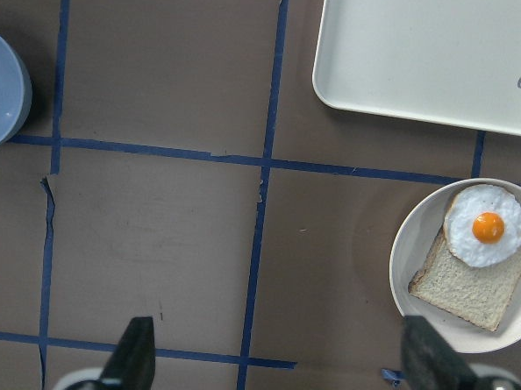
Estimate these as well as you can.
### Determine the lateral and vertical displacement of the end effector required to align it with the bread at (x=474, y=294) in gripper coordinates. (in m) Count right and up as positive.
[0.248, -0.104]

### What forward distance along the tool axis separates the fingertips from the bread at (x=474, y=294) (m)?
0.291

